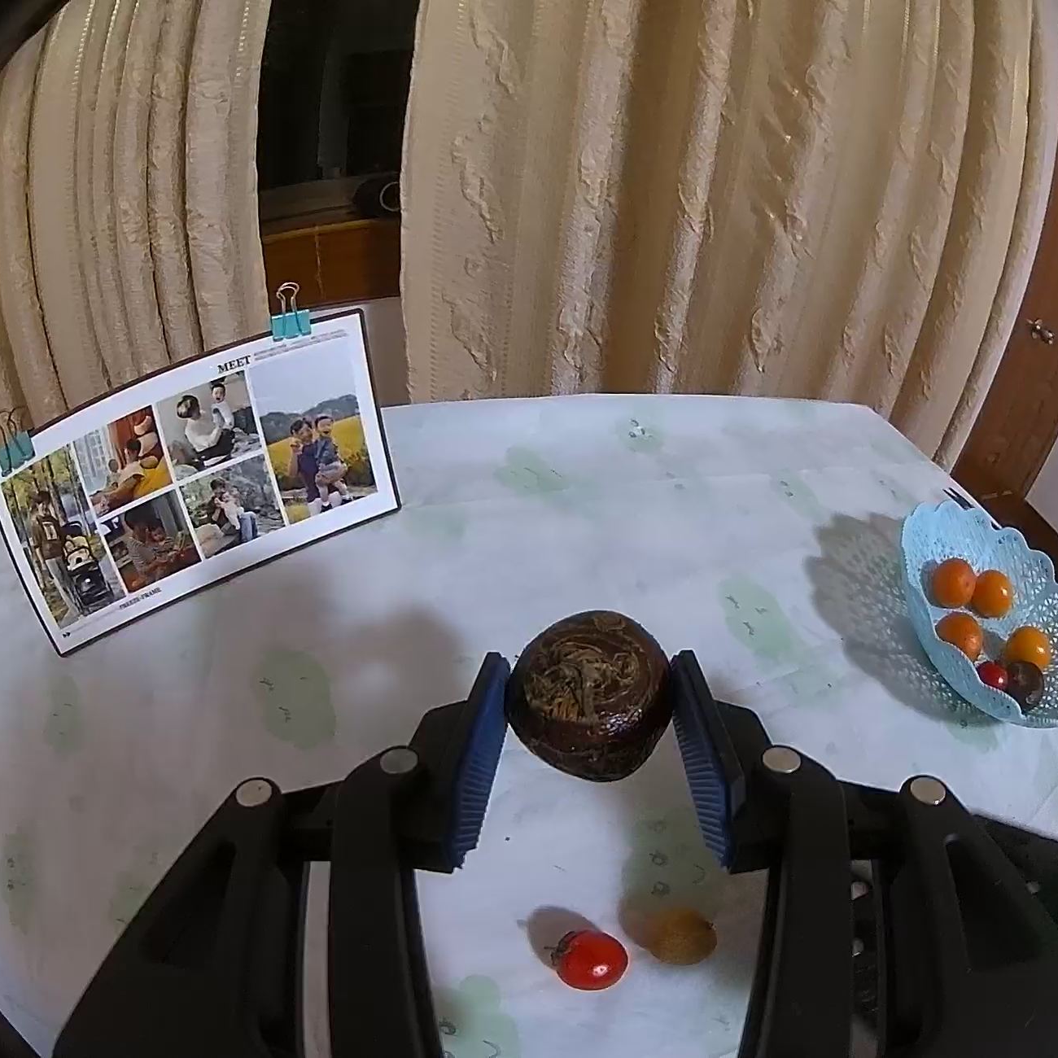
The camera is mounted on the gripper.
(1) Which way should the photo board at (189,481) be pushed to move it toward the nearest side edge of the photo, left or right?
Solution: left
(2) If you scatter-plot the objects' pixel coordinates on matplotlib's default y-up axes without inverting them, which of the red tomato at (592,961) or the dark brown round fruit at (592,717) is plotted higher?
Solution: the red tomato
